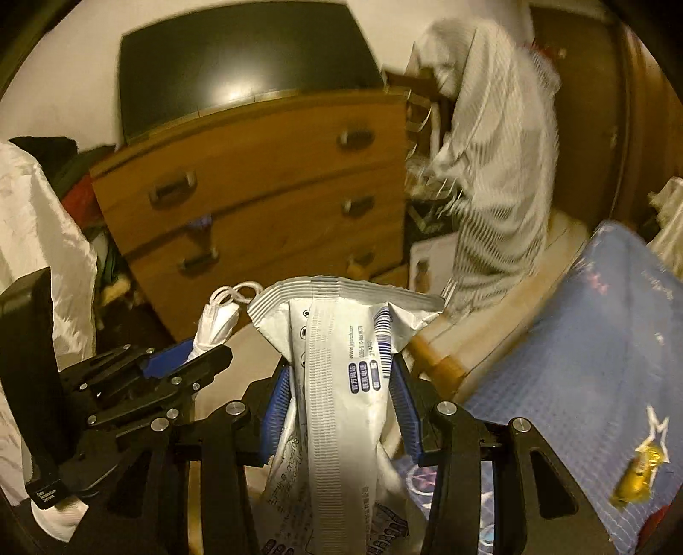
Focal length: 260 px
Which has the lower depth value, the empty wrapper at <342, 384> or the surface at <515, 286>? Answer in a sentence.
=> Of the surface at <515, 286> and the empty wrapper at <342, 384>, the one nearer the lens is the empty wrapper at <342, 384>.
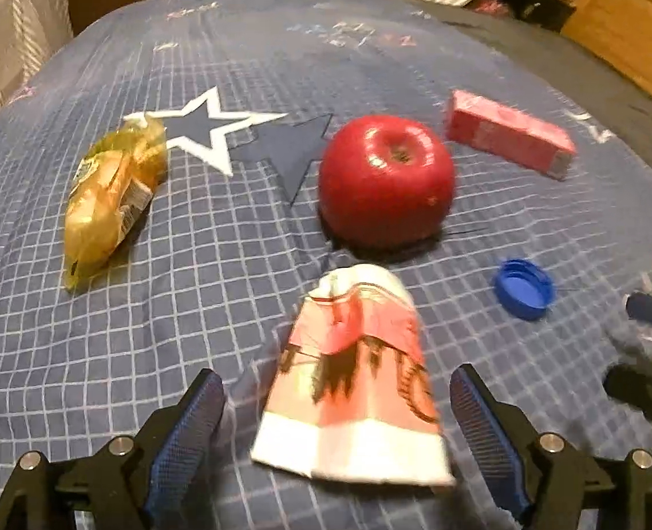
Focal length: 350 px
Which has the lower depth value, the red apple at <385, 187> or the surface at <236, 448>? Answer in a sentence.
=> Of the surface at <236, 448> and the red apple at <385, 187>, the one nearer the lens is the surface at <236, 448>.
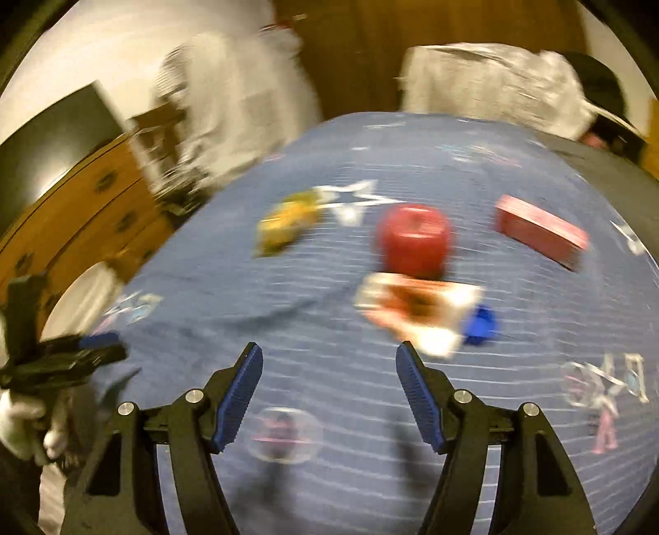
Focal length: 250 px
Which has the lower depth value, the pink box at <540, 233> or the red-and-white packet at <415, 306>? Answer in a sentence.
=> Of the red-and-white packet at <415, 306> and the pink box at <540, 233>, the one nearer the lens is the red-and-white packet.
